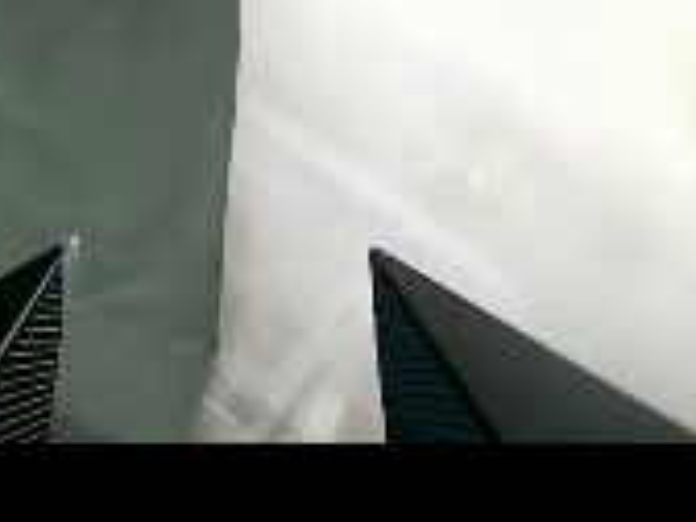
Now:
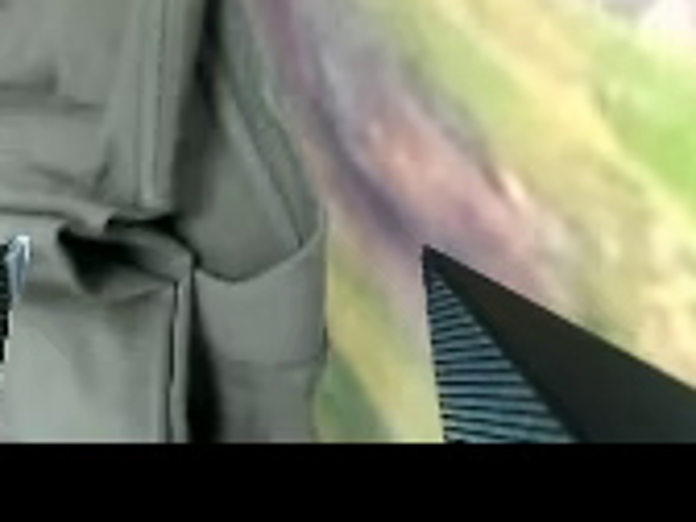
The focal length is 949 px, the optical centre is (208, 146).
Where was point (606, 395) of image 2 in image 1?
on the gripper
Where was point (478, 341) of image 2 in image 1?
on the gripper
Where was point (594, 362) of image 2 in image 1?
on the gripper
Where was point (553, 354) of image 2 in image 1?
on the gripper
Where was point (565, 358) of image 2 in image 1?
on the gripper
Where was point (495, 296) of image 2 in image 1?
on the gripper
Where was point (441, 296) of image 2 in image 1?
on the gripper
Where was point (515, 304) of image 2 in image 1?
on the gripper
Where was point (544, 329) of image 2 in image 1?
on the gripper
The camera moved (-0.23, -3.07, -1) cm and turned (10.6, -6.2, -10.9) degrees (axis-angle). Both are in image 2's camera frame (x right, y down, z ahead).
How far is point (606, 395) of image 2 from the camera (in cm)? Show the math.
Match in image 1: it moves with the camera, so can't triangulate
Depth ≈ 11.2 cm
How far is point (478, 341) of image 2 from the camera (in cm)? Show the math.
Match in image 1: it moves with the camera, so can't triangulate
Depth ≈ 13.9 cm
